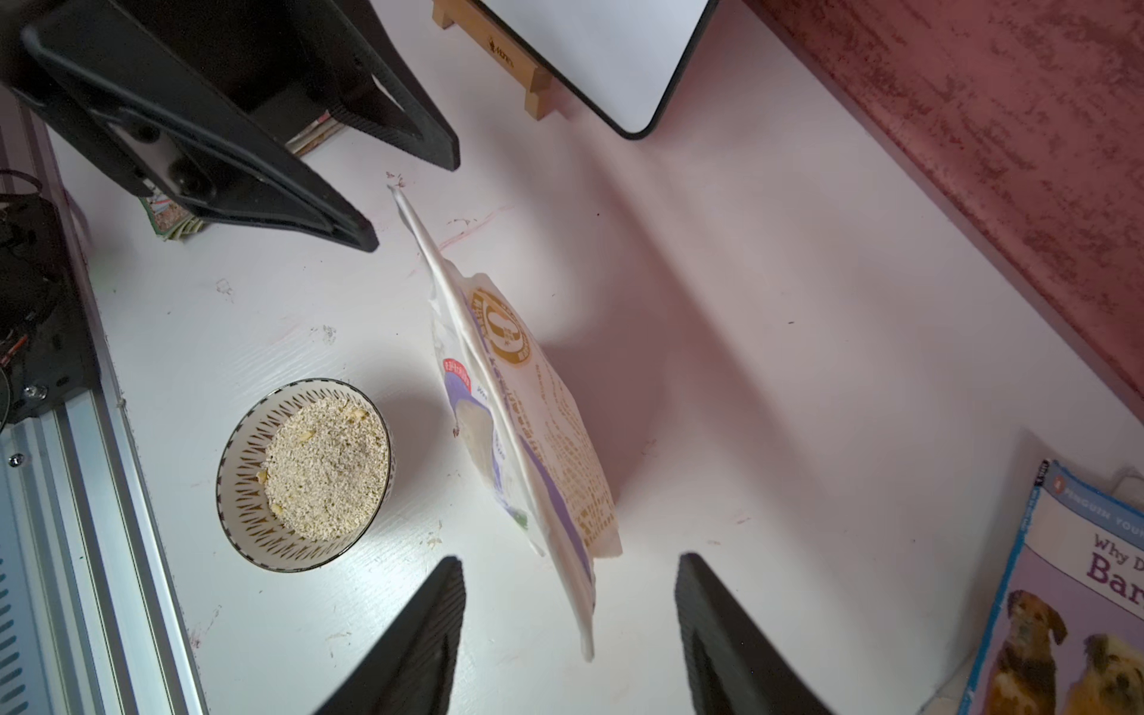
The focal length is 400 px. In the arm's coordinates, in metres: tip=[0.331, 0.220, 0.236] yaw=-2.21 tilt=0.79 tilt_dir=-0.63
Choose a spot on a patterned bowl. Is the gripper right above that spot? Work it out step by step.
Patterned bowl: pixel (245, 459)
Where the gripper would land: (567, 559)
Offset right in the image ≈ -0.221 m
Offset up in the image ≈ 0.038 m
Image right, in the arm's axes = (cos(yaw), sin(yaw)) = (cos(-2.21), sin(-2.21)) = (-0.597, -0.803)
Image up, in the arm's axes = (-sin(yaw), cos(yaw)) = (0.803, -0.597)
Move = offset right × image right + offset up × image up = -0.221 × (-0.597, -0.803) + 0.038 × (0.803, -0.597) = (0.162, 0.155) m
Goal = tip + move = (0.331, 0.220) + (0.162, 0.155) = (0.493, 0.375) m
Length of the move = √(0.162² + 0.155²) = 0.224 m
Lined up (within 0.02 m)? 0.224 ≥ 0.02, so no
